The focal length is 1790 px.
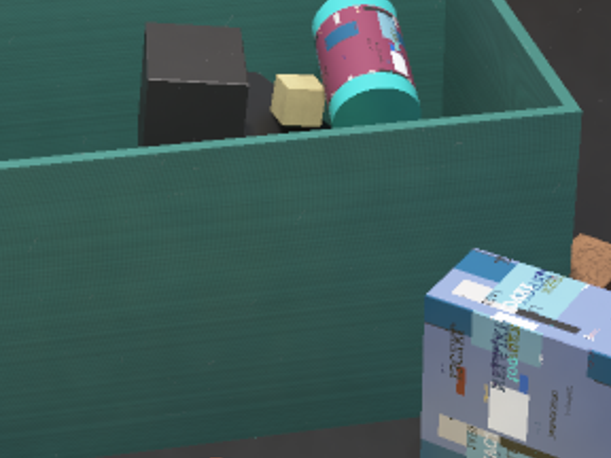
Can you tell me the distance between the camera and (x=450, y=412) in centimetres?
99.9

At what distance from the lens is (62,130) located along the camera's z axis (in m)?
1.367

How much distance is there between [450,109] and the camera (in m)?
1.392

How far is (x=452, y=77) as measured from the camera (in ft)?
4.509

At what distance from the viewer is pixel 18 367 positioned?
1120 mm

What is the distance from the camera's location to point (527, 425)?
972 millimetres

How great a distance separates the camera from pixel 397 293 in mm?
1145
